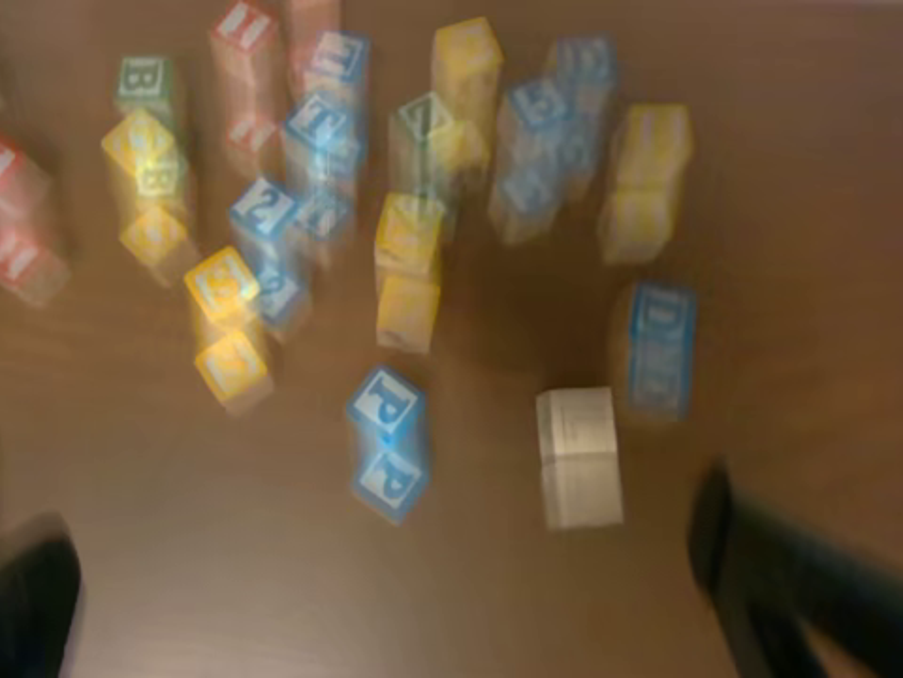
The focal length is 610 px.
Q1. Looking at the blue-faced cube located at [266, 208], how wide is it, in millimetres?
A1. 37 mm

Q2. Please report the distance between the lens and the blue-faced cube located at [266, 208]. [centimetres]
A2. 36 cm

